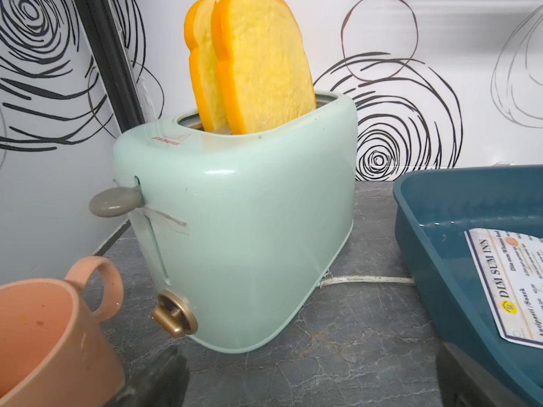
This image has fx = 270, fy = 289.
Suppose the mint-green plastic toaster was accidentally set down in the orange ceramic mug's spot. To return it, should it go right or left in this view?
Right.
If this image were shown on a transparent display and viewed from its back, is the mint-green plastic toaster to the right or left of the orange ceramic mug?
Left.
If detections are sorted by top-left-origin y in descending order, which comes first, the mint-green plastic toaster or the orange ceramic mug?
The orange ceramic mug.
